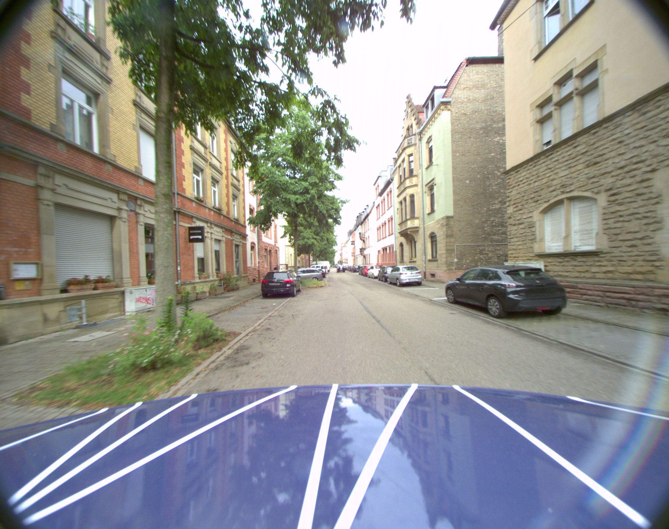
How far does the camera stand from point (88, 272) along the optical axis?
23.3ft

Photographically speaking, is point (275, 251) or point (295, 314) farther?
point (275, 251)

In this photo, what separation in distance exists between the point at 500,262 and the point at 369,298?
10.3 m

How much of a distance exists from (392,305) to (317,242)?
762 inches

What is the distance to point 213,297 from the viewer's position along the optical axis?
13.2 metres

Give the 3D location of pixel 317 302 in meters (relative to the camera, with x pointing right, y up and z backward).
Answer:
(-0.84, -1.67, -11.03)

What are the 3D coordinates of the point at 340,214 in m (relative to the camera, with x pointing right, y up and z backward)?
(0.37, 4.00, -17.97)

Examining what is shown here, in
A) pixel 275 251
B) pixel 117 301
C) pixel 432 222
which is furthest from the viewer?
pixel 275 251

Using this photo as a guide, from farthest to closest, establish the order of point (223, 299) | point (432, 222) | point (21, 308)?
1. point (432, 222)
2. point (223, 299)
3. point (21, 308)

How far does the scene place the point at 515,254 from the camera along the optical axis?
1001 cm

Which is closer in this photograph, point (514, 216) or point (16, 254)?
point (16, 254)

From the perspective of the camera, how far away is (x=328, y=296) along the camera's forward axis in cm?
1300

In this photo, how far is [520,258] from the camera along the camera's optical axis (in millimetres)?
9684

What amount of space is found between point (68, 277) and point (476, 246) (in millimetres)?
19372

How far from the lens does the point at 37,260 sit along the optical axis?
5.68 m

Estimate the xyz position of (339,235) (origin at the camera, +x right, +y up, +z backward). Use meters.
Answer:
(1.05, 8.36, -63.17)

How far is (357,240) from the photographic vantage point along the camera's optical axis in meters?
65.5

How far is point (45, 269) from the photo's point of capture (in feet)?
19.1

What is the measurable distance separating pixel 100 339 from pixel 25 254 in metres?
2.52

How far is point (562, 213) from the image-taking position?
8.08m

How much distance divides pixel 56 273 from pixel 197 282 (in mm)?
5886

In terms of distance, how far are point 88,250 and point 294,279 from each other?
819cm
